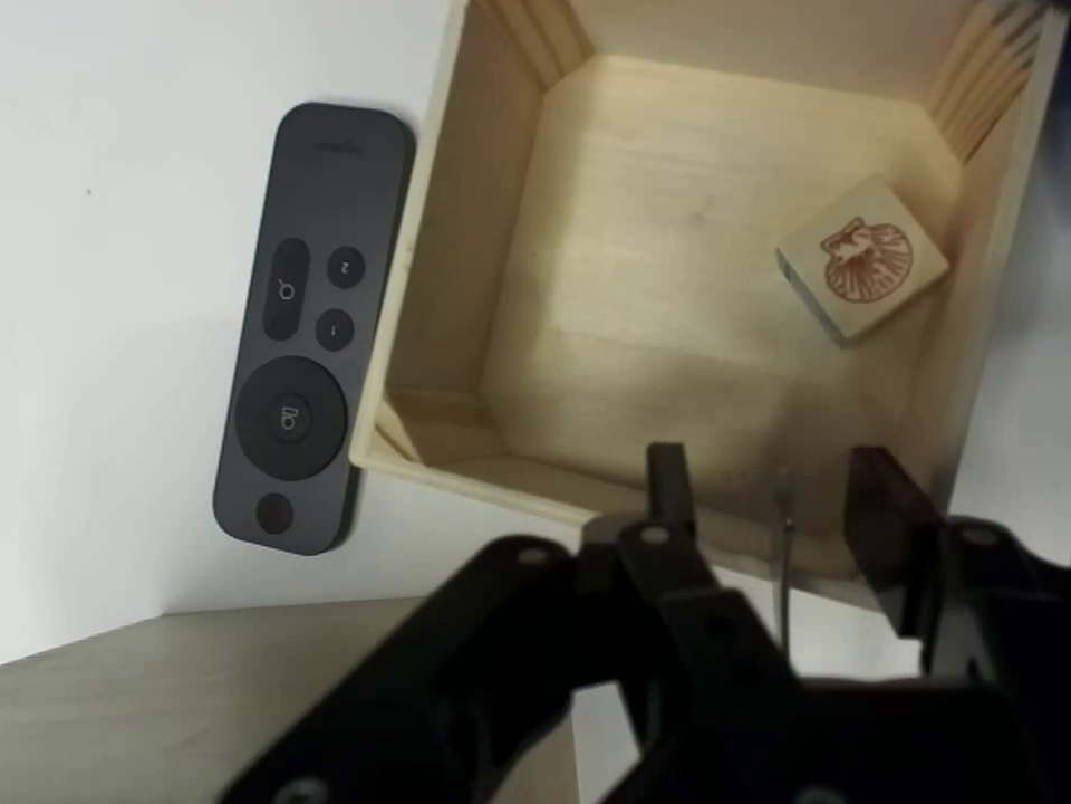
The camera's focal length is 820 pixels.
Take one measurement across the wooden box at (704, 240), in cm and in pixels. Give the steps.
Real size ≈ 13.0 cm
Edge pixels: (415, 168), (991, 313)
Size in the image = √((991 - 415)² + (313 - 168)²) = 594 px
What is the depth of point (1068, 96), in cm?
21.6
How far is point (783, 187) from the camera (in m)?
0.230
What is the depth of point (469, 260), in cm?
22.1
